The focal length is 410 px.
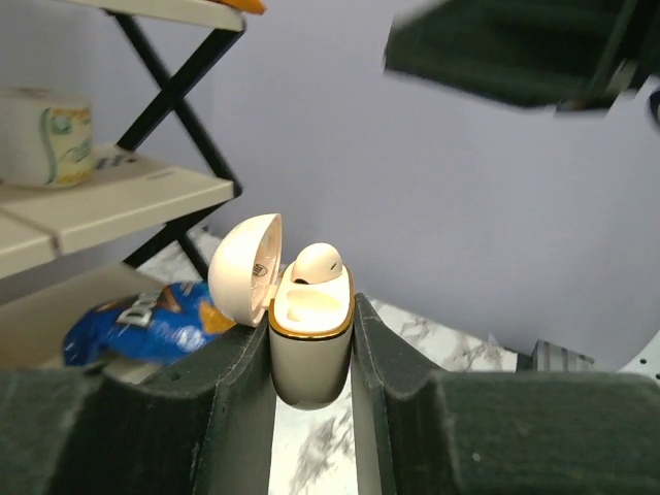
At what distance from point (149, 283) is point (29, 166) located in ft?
0.905

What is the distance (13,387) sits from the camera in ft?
0.109

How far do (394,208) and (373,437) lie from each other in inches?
27.65

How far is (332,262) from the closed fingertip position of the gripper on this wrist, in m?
0.028

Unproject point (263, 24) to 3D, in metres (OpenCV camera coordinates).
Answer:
(-0.126, -0.415, 0.728)

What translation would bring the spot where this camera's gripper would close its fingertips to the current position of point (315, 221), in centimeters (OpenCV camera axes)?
(-3.0, -8.2, 67.7)

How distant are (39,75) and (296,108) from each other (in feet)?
1.299

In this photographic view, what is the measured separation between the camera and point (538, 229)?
0.654 meters

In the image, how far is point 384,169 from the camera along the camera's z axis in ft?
2.388

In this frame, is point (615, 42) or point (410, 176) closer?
point (615, 42)

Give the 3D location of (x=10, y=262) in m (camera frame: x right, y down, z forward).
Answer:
(-0.255, 0.008, 0.316)

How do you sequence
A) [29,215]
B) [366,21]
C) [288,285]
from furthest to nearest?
1. [366,21]
2. [29,215]
3. [288,285]

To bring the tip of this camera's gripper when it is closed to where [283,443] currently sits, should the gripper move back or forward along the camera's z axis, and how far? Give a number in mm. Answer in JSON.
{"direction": "forward", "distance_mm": 314}

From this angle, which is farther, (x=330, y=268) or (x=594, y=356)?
(x=594, y=356)

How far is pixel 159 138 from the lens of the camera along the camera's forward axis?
2.677 ft

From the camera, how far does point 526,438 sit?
3.0 centimetres

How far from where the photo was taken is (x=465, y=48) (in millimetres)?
160

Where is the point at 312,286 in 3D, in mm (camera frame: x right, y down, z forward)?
(-6, 10, 122)

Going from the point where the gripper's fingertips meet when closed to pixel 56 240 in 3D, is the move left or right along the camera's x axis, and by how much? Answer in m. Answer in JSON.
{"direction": "left", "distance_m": 0.237}

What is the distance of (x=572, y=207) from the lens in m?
0.624

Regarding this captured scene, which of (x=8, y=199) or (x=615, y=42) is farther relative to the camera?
(x=8, y=199)

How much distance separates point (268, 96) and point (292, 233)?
0.276 meters

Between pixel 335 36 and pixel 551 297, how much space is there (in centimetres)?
57.5

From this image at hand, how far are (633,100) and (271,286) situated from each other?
643mm

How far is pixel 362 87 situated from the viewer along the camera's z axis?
0.693 meters

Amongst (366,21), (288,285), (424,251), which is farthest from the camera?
(424,251)

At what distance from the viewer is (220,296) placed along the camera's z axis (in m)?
0.100
